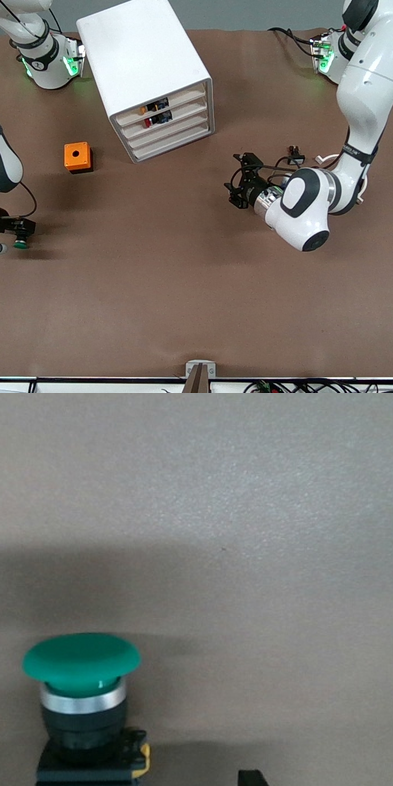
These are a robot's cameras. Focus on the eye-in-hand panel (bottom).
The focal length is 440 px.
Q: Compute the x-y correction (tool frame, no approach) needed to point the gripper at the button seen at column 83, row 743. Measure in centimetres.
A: Lining up the fingers on the button seen at column 83, row 743 means moving them 0.6 centimetres left and 2.4 centimetres up.
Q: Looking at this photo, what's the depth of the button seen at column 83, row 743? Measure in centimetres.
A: The range from the camera to the button seen at column 83, row 743 is 13.8 centimetres.
